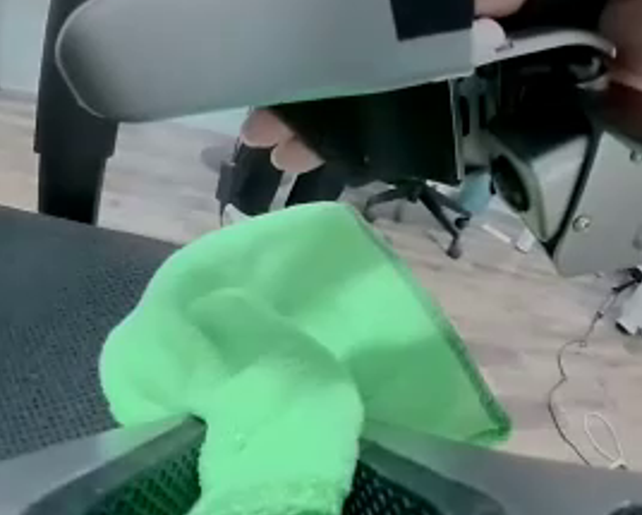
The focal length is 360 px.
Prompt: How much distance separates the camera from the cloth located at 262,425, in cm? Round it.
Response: around 9 centimeters

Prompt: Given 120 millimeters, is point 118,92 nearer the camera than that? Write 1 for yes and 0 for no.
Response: 1

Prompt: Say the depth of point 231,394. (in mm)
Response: around 100 millimeters

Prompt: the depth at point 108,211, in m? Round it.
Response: around 1.08 meters

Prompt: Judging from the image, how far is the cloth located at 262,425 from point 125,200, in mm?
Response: around 1286 millimeters

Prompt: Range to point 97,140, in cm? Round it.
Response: around 20 centimeters

